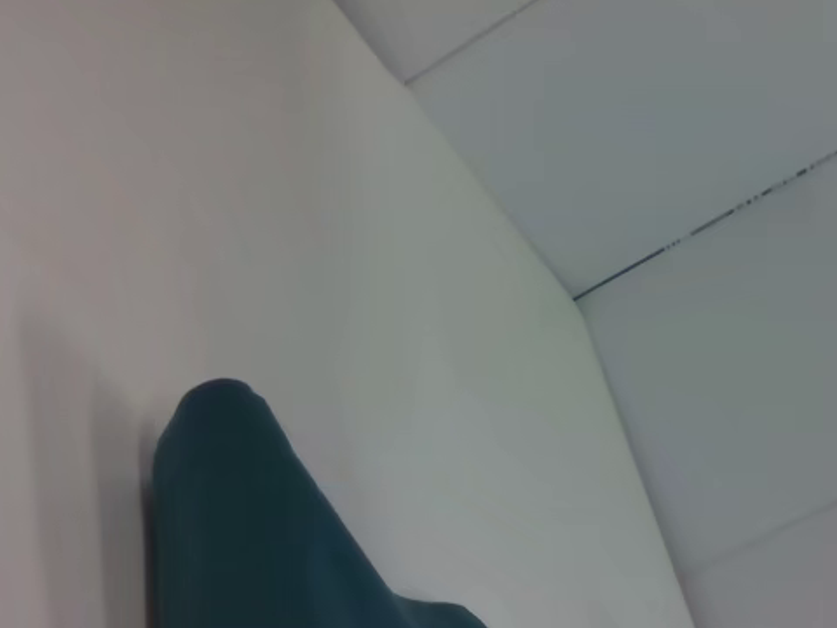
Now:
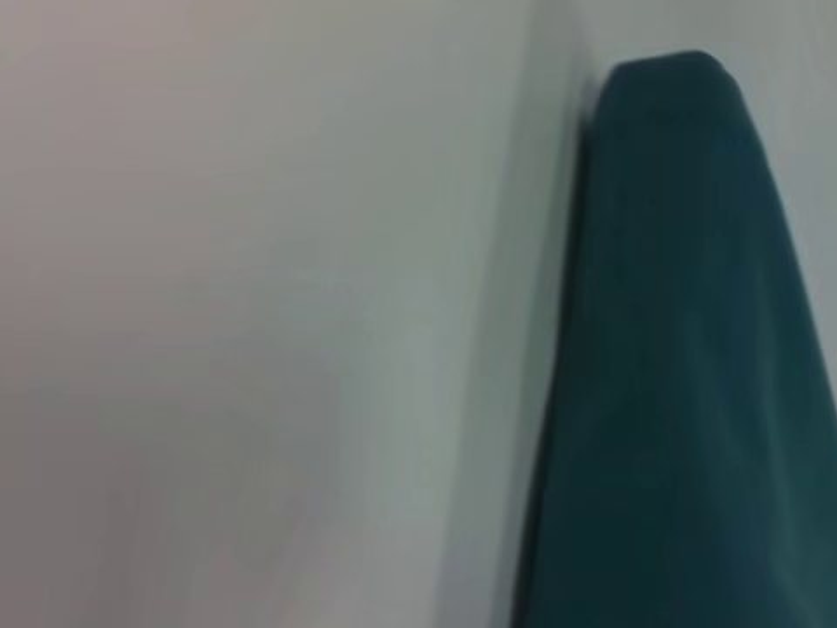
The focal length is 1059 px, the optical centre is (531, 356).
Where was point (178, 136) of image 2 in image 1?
out of view
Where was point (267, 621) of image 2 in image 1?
out of view
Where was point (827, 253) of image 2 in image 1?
[513, 433]
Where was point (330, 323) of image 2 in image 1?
out of view
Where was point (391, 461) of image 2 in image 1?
out of view
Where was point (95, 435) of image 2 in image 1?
out of view
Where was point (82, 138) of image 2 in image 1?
out of view
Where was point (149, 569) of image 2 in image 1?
out of view
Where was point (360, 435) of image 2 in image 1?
out of view
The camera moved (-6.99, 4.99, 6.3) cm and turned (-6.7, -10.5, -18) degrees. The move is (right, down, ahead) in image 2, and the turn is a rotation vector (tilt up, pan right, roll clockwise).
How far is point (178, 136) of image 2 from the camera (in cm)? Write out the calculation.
Same point in image 1: out of view, so can't triangulate
Depth ≈ 15.6 cm
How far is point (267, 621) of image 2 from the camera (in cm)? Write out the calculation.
Same point in image 1: out of view, so can't triangulate
Depth ≈ 15.5 cm
